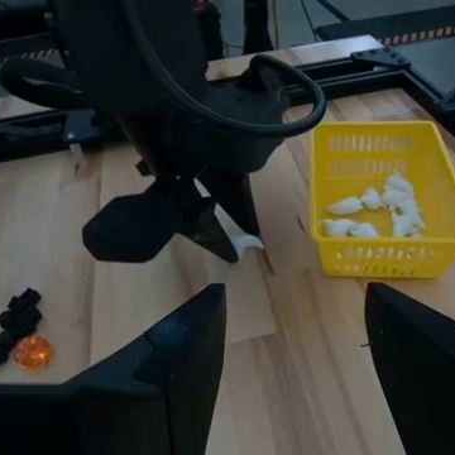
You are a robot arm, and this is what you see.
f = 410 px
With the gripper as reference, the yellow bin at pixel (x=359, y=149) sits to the right.
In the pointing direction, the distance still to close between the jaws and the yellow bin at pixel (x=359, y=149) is 30 centimeters.
